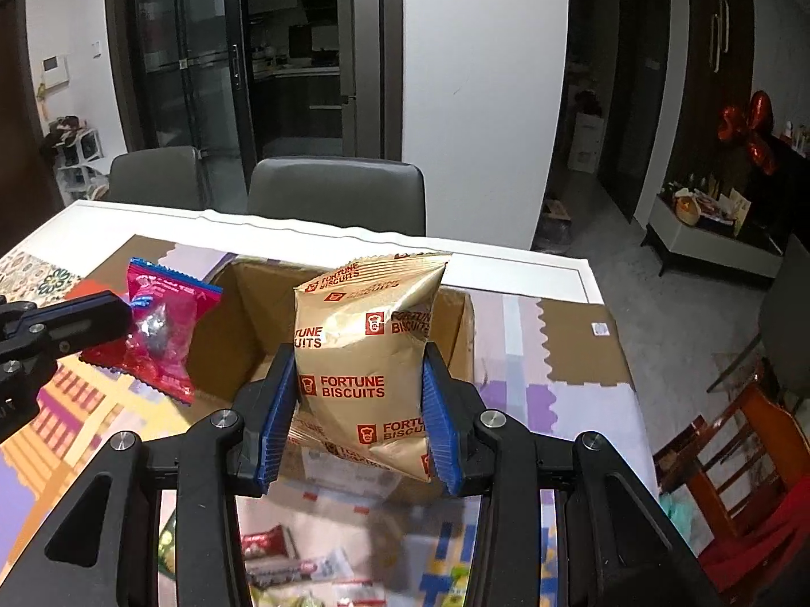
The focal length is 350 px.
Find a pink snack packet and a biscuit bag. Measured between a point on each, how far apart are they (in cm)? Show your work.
Pink snack packet: at (168, 301), depth ≈ 15.8 cm
Biscuit bag: at (362, 319), depth ≈ 10.4 cm
Offset in the image plane ≈ 9.6 cm
Depth offset = 15.8 − 10.4 = 5.4 cm
Distance = √(offset in the image plane² + depth offset²) = √(9.6² + 5.4²) = 11.0 cm
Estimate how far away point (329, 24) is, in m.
3.06
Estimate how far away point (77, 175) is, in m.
1.65
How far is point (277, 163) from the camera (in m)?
0.72
